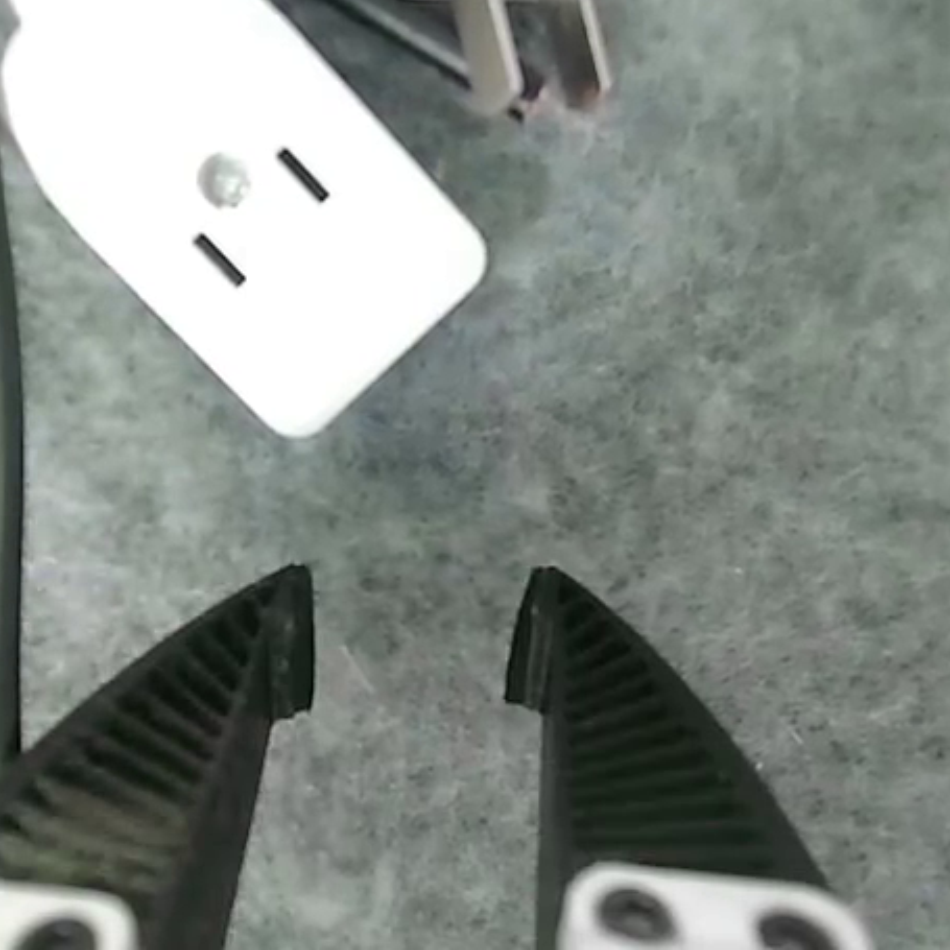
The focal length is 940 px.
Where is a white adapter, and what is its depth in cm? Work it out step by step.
Location: (178, 120)
Opposite edges: (94, 250), (311, 48)
Span in the image = sqrt((311 - 94)**2 + (250 - 48)**2) = 296 px
Actual span ~ 3.0 cm
Distance from the camera = focal length * actual span / span in the image = 940 * 3.0 / 296 = 9.5 cm
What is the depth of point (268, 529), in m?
0.127
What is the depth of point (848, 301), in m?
0.124
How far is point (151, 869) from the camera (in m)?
0.075
